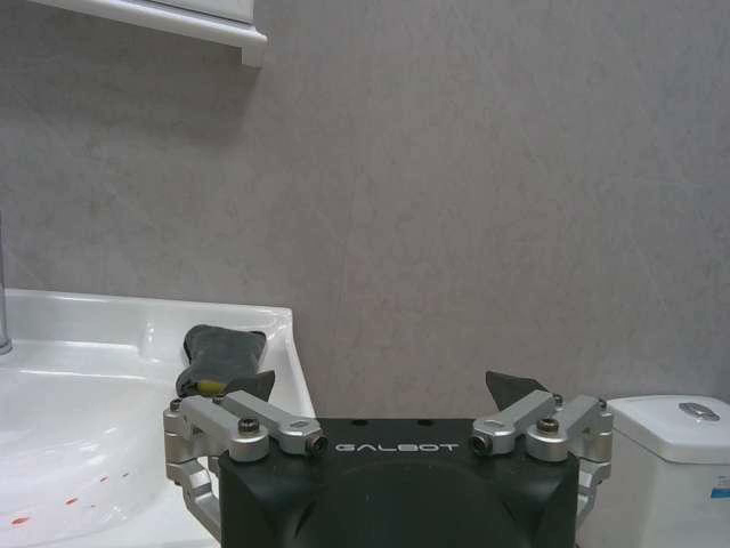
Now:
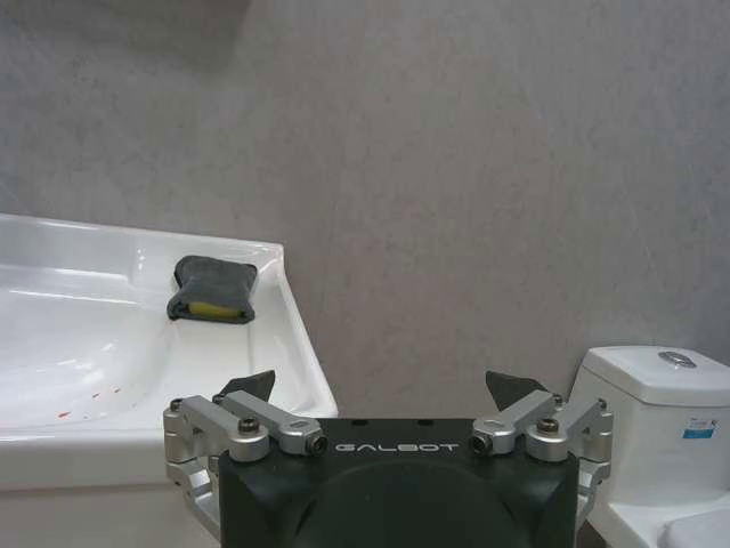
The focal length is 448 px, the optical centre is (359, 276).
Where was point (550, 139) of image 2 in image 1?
[556, 194]
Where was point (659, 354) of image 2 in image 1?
[680, 405]
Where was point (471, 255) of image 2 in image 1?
[481, 311]
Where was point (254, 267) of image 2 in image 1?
[263, 335]
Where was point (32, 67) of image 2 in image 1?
[48, 150]
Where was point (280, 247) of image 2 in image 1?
[288, 311]
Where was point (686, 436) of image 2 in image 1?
[713, 496]
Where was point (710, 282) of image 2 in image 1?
[727, 328]
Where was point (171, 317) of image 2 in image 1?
[180, 395]
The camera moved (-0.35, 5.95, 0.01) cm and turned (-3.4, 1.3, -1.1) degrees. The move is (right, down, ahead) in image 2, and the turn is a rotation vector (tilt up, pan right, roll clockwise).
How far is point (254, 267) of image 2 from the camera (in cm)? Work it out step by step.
Match in image 1: (263, 335)
Lens distortion: small
With the camera's turn undone = (263, 335) rotated by (3.4, -1.3, 1.1) degrees = (252, 306)
Parallax in y = 306 - 267 = 39 px
Pixels from centre = 306 - 276 = 30 px
Depth = (focal length * move down - pixels from centre * move ahead) / parallax = (448 * 5.95 - 30 * 0.01) / 39 = (2665.6 - 0.3) / 39 = 2665.3 / 39 = 68.3 cm
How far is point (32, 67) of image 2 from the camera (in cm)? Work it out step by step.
Match in image 1: (48, 150)
Lens distortion: small
With the camera's turn undone = (48, 150) rotated by (3.4, -1.3, 1.1) degrees = (29, 112)
Parallax in y = 112 - 67 = 45 px
Pixels from centre = 112 - 276 = -164 px
Depth = (focal length * move down - pixels from centre * move ahead) / parallax = (448 * 5.95 - (-164) * 0.01) / 45 = (2665.6 - (-1.64)) / 45 = 2667.24 / 45 = 59.3 cm
